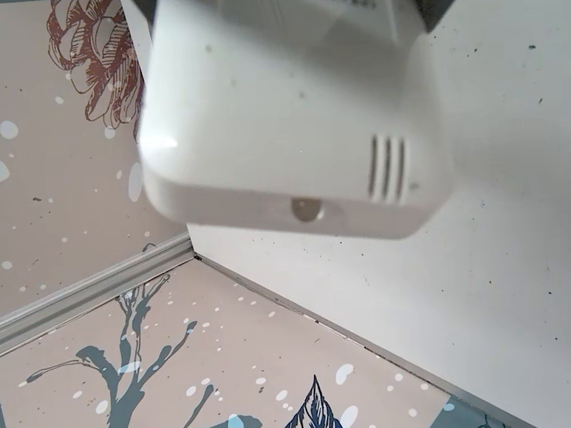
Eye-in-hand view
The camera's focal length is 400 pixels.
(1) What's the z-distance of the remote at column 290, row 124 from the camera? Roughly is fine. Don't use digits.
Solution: seven centimetres
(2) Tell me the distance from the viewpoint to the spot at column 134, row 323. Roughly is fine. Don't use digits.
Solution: sixty-five centimetres
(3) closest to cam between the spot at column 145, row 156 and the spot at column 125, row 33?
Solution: the spot at column 145, row 156
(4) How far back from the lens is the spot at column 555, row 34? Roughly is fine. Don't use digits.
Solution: twenty-two centimetres
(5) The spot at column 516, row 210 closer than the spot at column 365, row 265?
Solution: yes
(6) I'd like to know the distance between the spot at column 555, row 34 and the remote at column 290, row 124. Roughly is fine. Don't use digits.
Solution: twenty-two centimetres
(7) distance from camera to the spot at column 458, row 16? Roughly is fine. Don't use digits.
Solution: twenty-six centimetres
